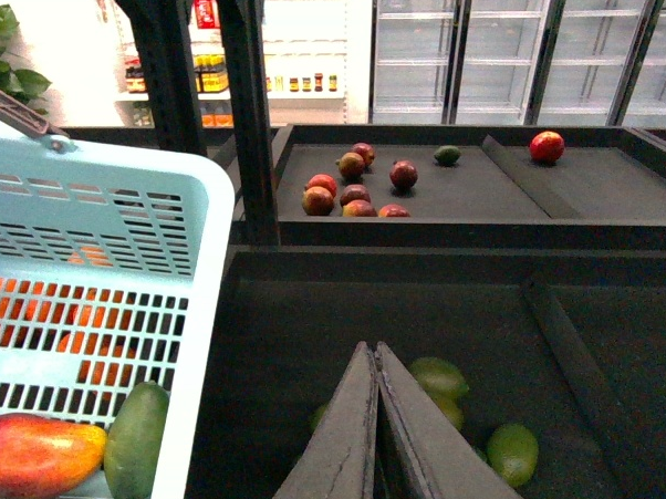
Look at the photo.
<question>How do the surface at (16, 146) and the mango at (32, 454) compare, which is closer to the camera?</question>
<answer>the surface at (16, 146)</answer>
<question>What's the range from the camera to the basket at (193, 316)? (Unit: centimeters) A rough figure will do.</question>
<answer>approx. 27 centimeters</answer>
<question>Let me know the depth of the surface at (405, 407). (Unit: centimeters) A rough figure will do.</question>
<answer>approx. 8 centimeters</answer>
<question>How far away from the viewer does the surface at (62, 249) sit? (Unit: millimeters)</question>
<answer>approx. 416 millimeters</answer>
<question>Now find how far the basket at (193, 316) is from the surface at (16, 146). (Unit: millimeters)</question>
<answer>approx. 161 millimeters</answer>
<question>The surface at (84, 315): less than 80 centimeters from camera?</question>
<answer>yep</answer>
